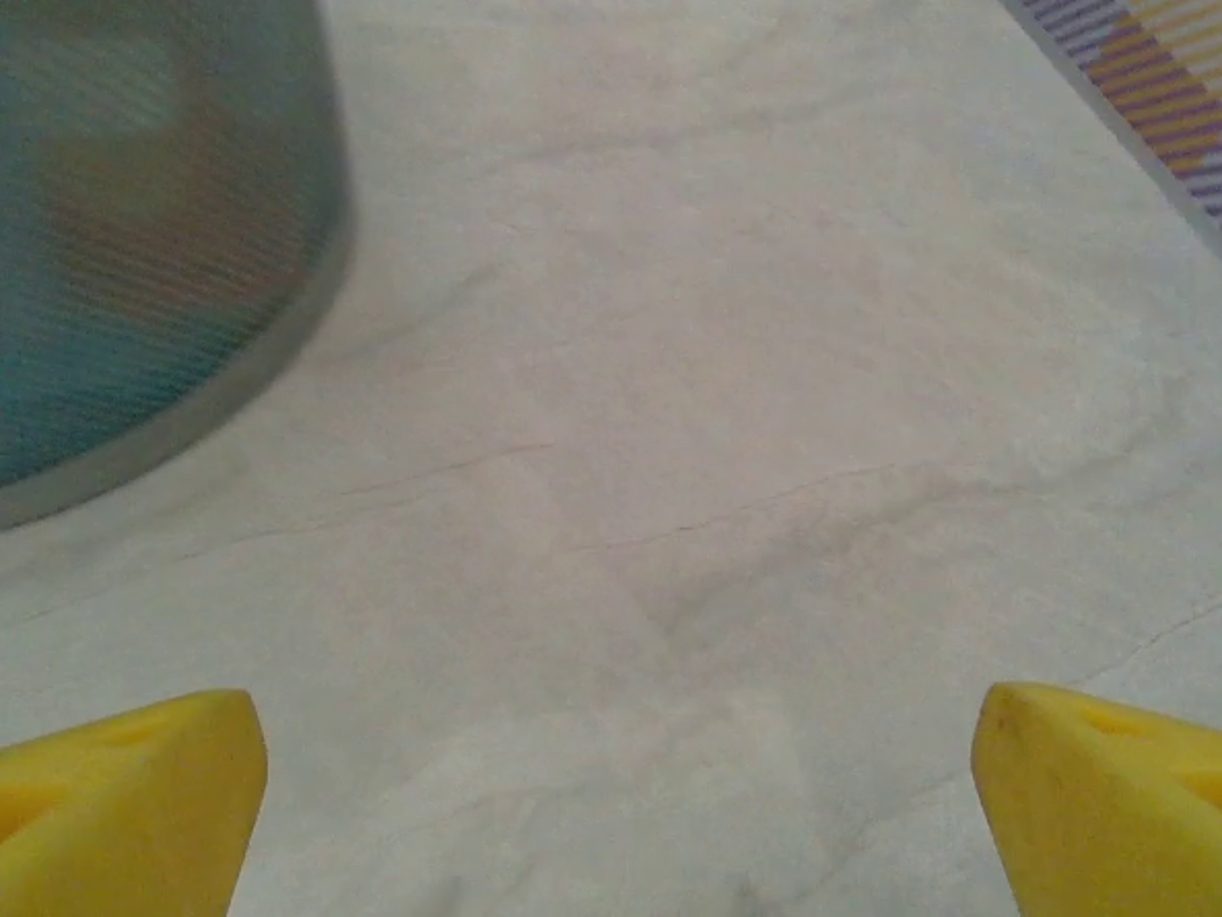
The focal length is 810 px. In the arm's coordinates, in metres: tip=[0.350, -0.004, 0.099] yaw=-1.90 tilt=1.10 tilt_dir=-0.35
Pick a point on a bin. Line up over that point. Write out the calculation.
Bin: at (120, 196)
Spot straight below the gripper: (604, 858)
Offset right in the image ≈ -0.106 m
Offset up in the image ≈ 0.117 m
Image right, in the arm's axes = (cos(yaw), sin(yaw)) = (cos(-1.90), sin(-1.90)) = (-0.323, -0.946)
Image up, in the arm's axes = (-sin(yaw), cos(yaw)) = (0.946, -0.323)
Move = offset right * image right + offset up * image up = -0.106 * (-0.323, -0.946) + 0.117 * (0.946, -0.323) = (0.145, 0.062) m
Goal = tip + move = (0.350, -0.004) + (0.145, 0.062) = (0.495, 0.058) m
Distance to move = sqrt(0.145^2 + 0.062^2) = 0.158 m
Lined up to begin with (within 0.02 m)? 0.158 >= 0.02, so no
